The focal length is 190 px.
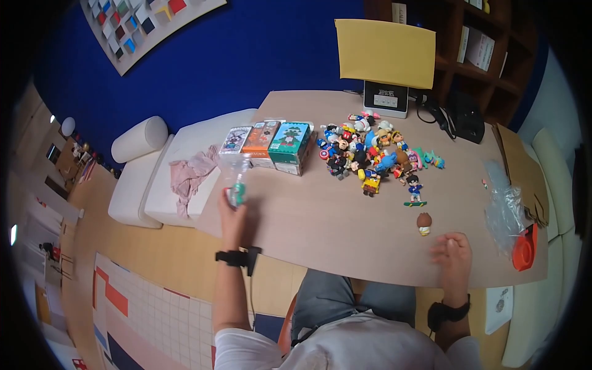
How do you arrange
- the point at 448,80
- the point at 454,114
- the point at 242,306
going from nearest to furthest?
the point at 242,306 → the point at 454,114 → the point at 448,80

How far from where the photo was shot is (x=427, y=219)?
35.7cm

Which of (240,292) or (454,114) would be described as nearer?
(240,292)

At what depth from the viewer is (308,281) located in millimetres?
564

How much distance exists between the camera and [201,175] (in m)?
1.101

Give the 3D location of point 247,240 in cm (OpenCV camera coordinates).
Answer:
(-12.2, 13.8, 45.3)

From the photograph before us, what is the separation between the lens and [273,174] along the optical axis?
1.782 ft

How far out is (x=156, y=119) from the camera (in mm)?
1364

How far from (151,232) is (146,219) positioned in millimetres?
162

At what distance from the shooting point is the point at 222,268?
1.166ft

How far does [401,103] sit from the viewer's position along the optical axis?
0.518m

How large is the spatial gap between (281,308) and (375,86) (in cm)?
117.2

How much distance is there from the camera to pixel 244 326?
311mm

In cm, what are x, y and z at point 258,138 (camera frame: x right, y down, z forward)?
(-10.4, -12.8, 51.0)

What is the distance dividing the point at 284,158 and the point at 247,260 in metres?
0.265

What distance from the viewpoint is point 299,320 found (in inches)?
18.39

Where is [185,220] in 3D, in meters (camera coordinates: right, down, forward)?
(-0.732, 0.231, 1.085)

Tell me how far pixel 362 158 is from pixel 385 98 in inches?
10.23

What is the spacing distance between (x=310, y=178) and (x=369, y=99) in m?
0.335

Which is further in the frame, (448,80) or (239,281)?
(448,80)

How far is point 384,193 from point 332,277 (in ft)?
1.075

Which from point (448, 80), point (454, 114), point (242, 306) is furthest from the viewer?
point (448, 80)

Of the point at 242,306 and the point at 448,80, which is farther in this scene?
the point at 448,80
